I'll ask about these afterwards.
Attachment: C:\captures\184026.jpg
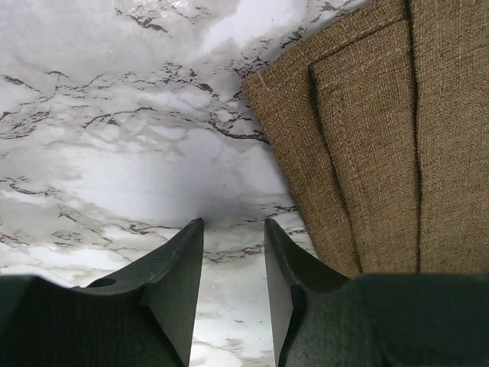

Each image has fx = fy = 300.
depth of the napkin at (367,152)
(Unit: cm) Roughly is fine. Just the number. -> 13
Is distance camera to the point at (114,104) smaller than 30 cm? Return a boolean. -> true
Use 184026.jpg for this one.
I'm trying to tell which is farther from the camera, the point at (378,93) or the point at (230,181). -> point at (230,181)
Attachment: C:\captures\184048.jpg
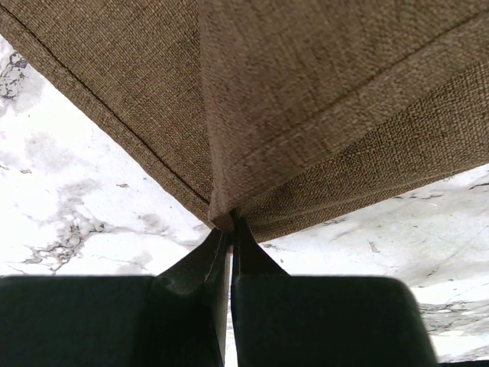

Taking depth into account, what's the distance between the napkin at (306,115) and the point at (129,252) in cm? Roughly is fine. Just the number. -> 15
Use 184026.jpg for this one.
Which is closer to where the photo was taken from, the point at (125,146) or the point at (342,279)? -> point at (342,279)
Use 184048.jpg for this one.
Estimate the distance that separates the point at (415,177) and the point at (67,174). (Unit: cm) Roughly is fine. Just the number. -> 16
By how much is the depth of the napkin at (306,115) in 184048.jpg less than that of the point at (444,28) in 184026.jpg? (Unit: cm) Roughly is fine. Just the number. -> 2
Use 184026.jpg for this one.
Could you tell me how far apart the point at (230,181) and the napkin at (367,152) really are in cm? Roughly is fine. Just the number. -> 6
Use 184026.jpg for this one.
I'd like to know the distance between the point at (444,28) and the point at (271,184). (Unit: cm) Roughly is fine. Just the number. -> 9
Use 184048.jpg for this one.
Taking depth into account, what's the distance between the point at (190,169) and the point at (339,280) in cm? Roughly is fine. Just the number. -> 10
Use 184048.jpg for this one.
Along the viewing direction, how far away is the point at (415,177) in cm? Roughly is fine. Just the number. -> 11
